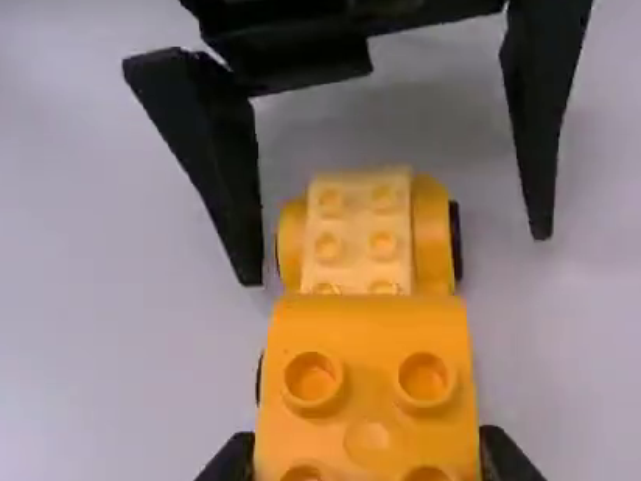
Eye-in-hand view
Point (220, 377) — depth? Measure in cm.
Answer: 21.0cm
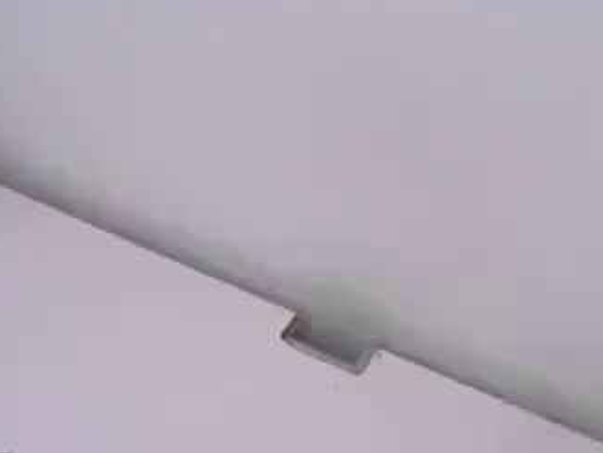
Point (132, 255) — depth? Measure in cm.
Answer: 57.3cm
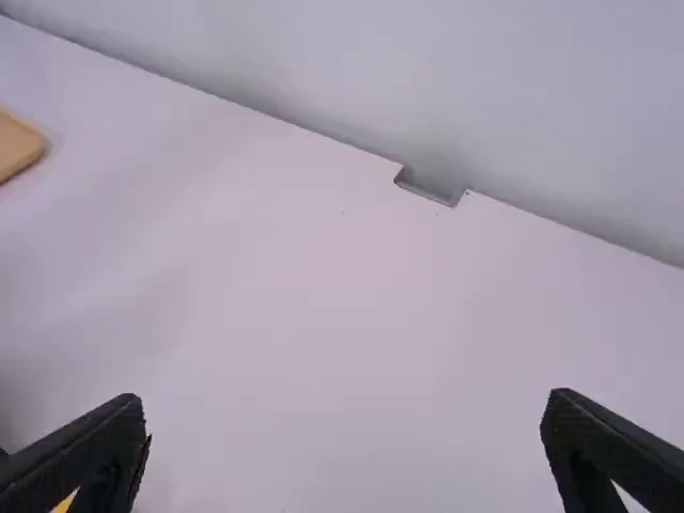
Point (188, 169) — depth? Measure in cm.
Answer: 42.1cm
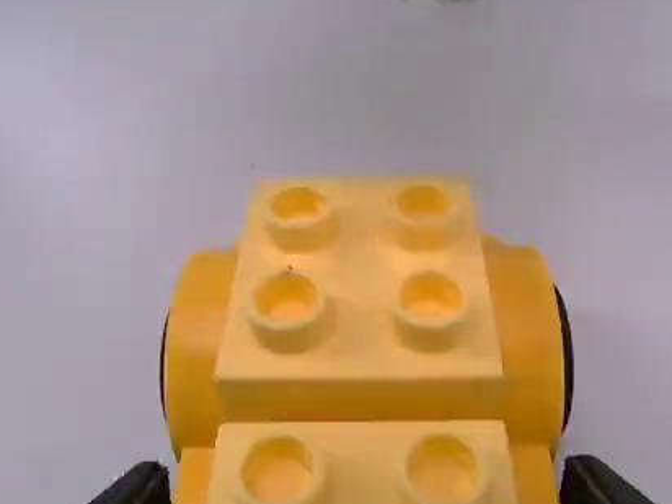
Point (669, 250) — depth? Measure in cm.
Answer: 13.7cm
